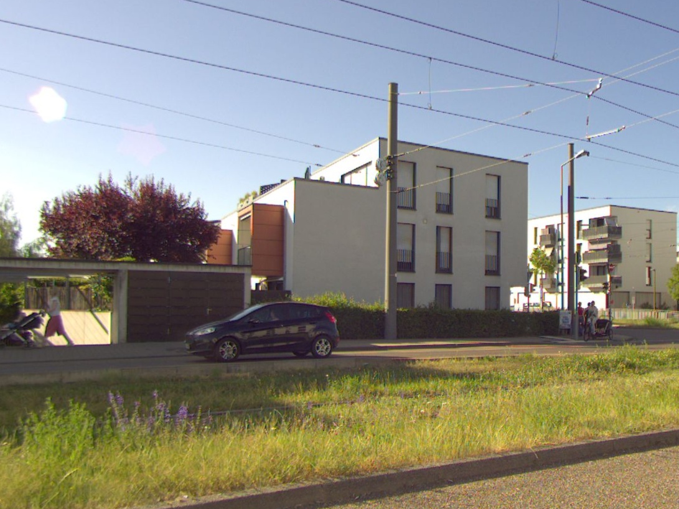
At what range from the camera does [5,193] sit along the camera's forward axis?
56.6 m

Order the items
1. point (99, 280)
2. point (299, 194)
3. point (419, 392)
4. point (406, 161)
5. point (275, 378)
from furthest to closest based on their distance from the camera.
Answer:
1. point (406, 161)
2. point (299, 194)
3. point (99, 280)
4. point (275, 378)
5. point (419, 392)

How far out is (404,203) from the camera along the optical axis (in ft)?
98.9

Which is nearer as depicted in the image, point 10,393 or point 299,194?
point 10,393

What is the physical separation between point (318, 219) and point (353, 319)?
221 inches

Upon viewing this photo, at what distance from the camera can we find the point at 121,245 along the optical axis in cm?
2829

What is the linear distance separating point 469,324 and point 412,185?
7.55m

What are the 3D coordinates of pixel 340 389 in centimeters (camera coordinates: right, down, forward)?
(2, 205, 965)

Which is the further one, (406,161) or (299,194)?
(406,161)

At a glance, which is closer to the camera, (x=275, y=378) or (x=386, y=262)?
(x=275, y=378)

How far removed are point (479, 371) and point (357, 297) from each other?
1706 cm

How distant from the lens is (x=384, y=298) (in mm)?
24383

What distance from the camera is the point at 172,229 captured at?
27884mm

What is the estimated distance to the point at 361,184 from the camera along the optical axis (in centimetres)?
2891

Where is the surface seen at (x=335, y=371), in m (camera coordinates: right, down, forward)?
(-0.06, 2.22, 12.13)

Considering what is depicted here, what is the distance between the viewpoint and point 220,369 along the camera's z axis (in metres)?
12.5

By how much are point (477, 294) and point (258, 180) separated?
13.4m

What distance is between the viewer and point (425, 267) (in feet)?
99.1

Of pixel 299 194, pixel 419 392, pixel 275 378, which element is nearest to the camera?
pixel 419 392

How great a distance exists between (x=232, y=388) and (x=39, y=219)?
2720cm

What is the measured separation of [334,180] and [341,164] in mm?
5286

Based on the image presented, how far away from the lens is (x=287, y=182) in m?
27.7

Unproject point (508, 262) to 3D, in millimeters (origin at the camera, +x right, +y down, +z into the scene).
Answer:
(9203, 400, 32666)
